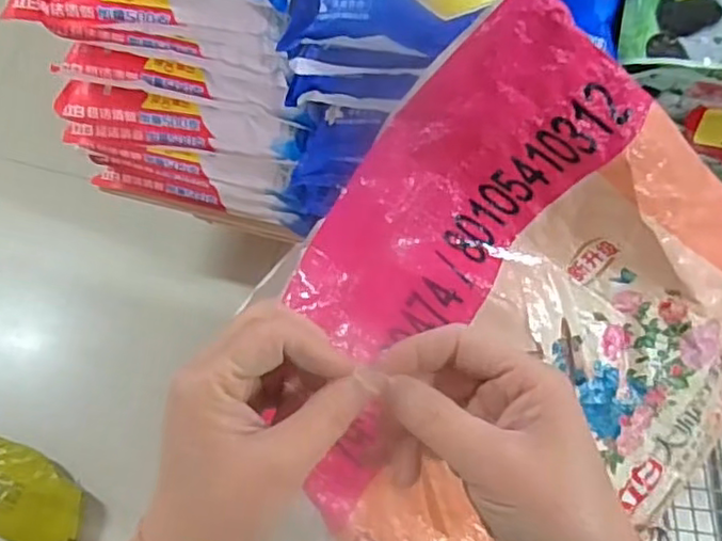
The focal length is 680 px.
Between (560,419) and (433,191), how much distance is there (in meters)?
0.25

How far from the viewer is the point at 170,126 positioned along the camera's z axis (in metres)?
1.01

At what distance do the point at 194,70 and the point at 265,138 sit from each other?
14.4 cm

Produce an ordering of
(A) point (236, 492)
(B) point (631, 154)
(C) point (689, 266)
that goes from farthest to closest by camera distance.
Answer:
(C) point (689, 266) > (B) point (631, 154) > (A) point (236, 492)

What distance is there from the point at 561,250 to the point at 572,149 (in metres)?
0.09

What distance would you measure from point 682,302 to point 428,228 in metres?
0.21

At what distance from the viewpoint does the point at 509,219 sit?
0.53m

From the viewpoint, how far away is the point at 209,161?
1.08m

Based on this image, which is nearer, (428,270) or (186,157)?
(428,270)

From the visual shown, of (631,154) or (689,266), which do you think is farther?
(689,266)

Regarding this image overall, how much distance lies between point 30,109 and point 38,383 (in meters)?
0.61

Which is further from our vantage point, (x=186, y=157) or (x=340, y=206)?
(x=186, y=157)

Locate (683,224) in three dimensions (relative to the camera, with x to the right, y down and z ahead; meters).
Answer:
(0.231, -0.034, 0.520)

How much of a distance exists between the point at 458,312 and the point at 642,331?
15.8cm

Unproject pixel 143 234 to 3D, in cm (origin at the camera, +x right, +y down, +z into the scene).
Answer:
(-48.0, -8.0, 144.6)

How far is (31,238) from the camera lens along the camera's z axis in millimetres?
1431

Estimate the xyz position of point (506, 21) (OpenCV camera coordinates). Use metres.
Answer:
(0.087, -0.152, 0.424)

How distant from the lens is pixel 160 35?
865mm

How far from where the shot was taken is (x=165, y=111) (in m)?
0.99

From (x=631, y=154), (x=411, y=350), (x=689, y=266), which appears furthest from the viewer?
(x=689, y=266)

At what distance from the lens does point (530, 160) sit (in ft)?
1.64

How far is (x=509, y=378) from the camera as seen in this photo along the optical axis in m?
0.29

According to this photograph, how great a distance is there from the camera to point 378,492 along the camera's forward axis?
49.9 centimetres
